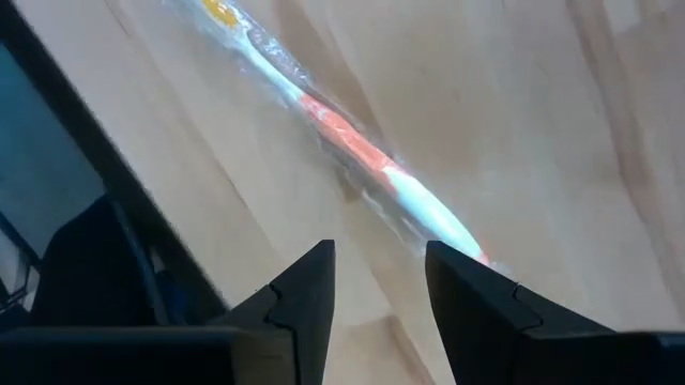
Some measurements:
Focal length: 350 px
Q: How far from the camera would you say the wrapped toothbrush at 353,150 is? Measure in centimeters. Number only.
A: 17
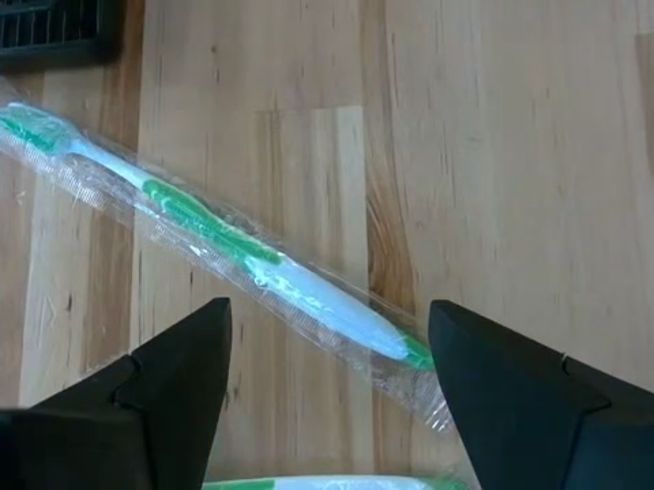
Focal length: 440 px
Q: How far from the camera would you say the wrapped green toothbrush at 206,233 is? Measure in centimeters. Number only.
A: 16
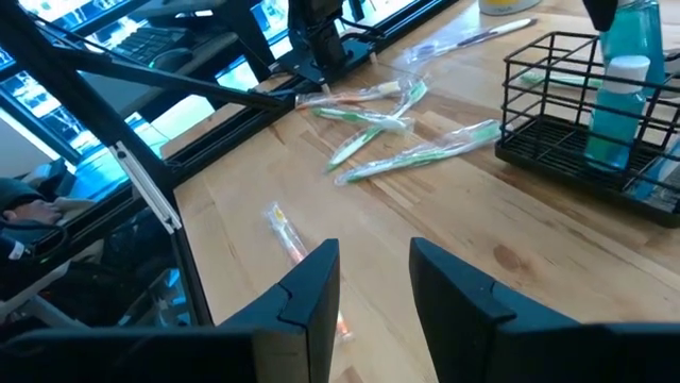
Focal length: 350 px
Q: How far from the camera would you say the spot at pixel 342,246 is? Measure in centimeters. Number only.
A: 36
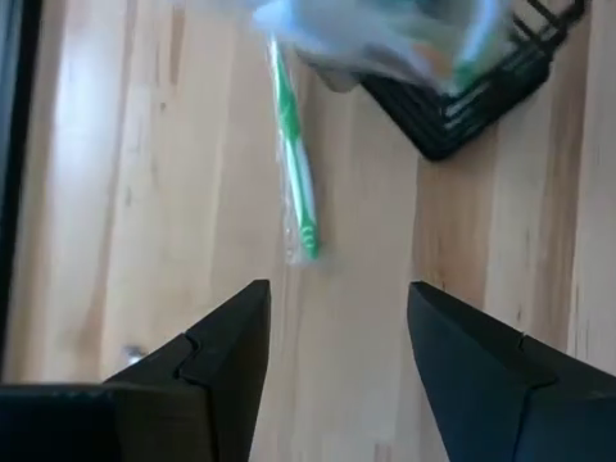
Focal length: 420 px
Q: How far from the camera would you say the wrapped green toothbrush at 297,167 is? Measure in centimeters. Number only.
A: 28
